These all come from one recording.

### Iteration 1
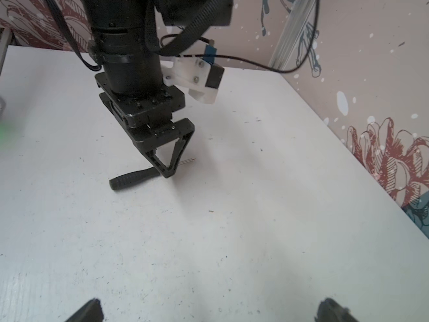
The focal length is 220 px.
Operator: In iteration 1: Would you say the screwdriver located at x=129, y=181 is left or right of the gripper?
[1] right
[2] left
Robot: 2

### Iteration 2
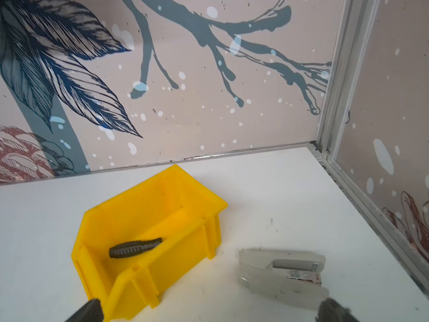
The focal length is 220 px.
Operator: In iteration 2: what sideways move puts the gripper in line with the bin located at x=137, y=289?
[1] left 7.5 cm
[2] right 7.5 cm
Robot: 1
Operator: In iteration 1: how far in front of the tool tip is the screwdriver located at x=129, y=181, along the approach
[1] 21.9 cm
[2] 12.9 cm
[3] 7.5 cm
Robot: 1
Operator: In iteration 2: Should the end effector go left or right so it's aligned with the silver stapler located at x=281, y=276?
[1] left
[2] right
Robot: 2
